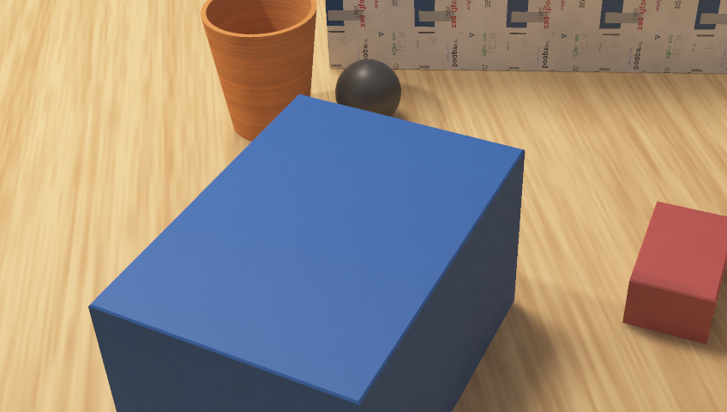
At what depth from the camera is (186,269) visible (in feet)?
1.348

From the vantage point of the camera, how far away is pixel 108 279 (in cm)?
54.6

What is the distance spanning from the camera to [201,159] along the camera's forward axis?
0.626 metres

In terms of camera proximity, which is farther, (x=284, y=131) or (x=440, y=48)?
(x=440, y=48)

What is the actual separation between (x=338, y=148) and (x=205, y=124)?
204 millimetres

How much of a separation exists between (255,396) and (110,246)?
0.700 ft

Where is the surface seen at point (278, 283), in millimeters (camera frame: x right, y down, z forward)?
(-32, 29, 403)

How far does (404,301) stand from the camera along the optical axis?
0.393m

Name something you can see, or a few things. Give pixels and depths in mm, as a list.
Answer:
- box (322,273): 406 mm
- ball (369,87): 620 mm

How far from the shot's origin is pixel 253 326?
0.385 meters

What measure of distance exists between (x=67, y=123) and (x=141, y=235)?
0.129 m

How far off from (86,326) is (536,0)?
33.5 cm

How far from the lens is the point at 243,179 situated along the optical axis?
45.5cm

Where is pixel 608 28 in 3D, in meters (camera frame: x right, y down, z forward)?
(0.153, -0.111, 0.666)

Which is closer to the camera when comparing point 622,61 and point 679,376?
point 679,376

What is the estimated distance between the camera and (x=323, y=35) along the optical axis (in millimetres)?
737

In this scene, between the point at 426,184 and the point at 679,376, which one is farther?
the point at 679,376

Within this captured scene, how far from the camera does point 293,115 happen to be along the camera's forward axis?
1.617ft
